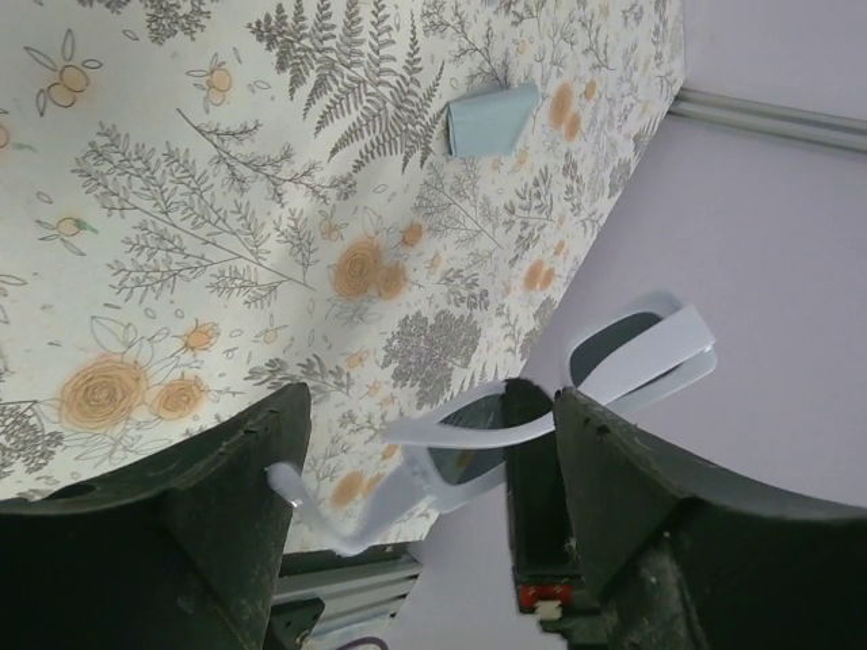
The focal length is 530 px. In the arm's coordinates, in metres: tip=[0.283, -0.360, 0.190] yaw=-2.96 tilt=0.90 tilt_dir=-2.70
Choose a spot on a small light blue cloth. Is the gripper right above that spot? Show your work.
Small light blue cloth: at (485, 122)
Spot straight below the gripper: (131, 215)
Gap right in the picture ≈ 0.245 m
Gap up in the picture ≈ -0.008 m (measured parallel to the ground, though from here the point appears above the landing spot)
Picture right, in the arm's axes = (cos(yaw), sin(yaw)) = (cos(-2.96), sin(-2.96)) = (-0.984, -0.181)
Picture up, in the arm's axes = (-sin(yaw), cos(yaw)) = (0.181, -0.984)
Move = gap right × picture right + gap up × picture up = 0.245 × (-0.984, -0.181) + (-0.008) × (0.181, -0.984) = (-0.243, -0.036) m
Target = tip + move = (0.283, -0.360) + (-0.243, -0.036) = (0.040, -0.396) m
Distance to move = √((-0.243)² + (-0.036)²) = 0.246 m
Lined up (within 0.02 m)? 0.246 ≥ 0.02, so no
